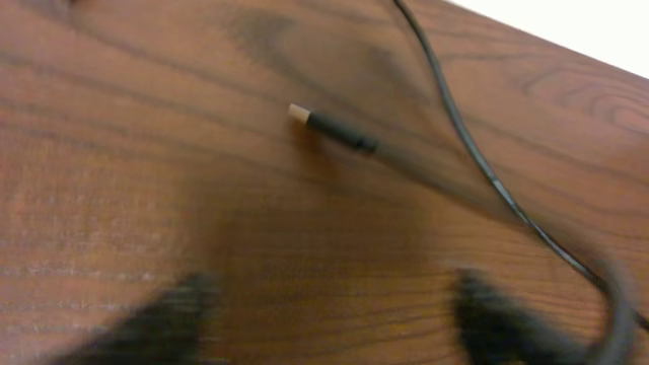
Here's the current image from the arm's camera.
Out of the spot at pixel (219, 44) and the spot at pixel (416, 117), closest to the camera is the spot at pixel (219, 44).
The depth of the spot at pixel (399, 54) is 20.9 centimeters.
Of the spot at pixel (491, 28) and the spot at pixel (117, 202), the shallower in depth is the spot at pixel (117, 202).
